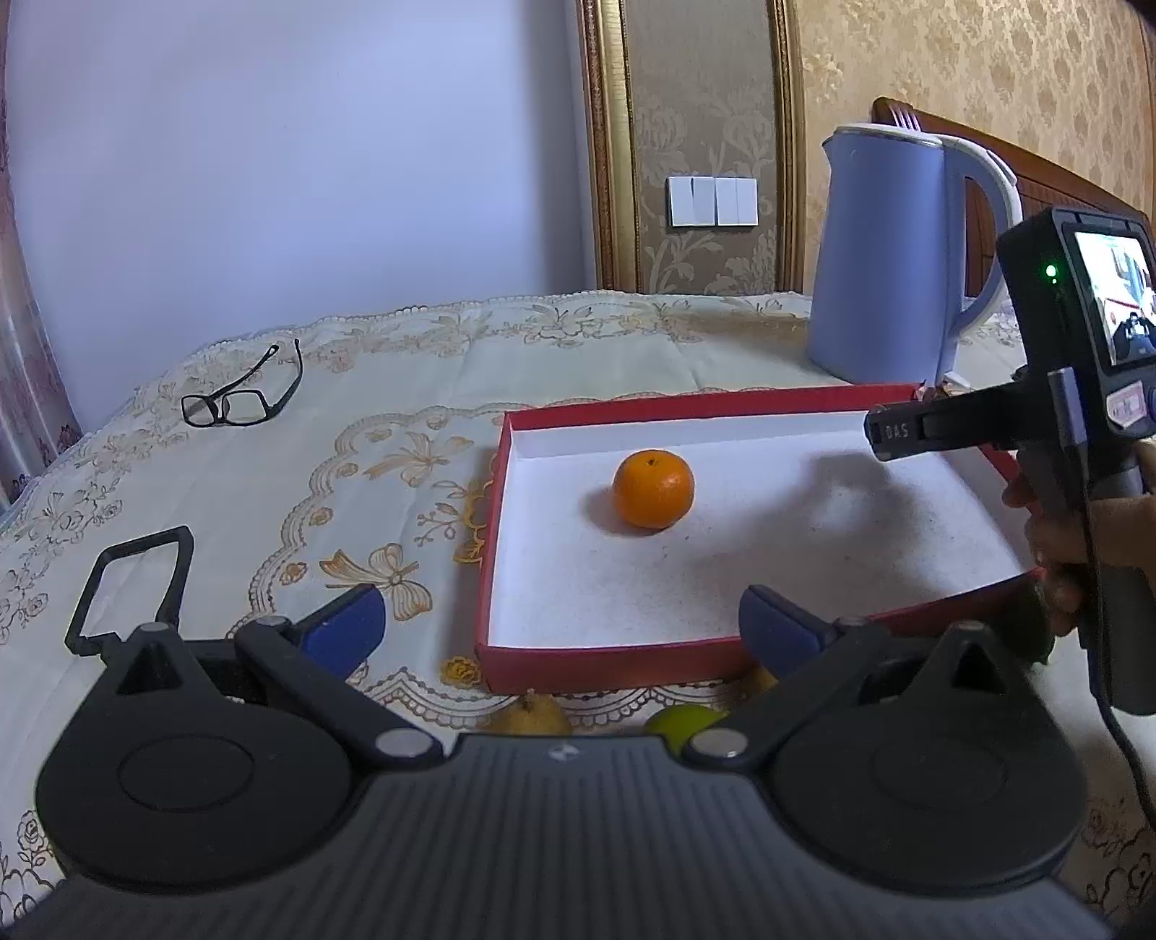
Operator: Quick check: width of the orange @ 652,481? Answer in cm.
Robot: 4.3 centimeters.
